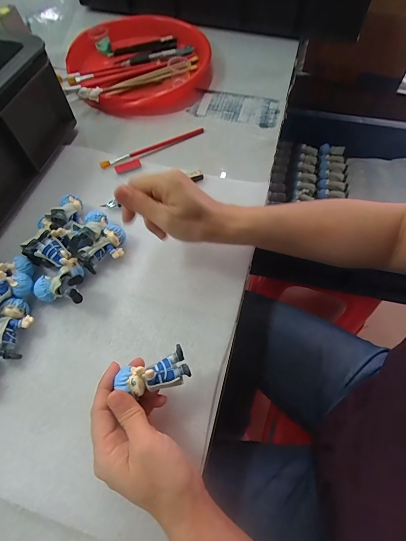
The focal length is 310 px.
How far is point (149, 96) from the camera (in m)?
0.536
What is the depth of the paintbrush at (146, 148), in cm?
46.6
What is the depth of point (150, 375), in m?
0.248
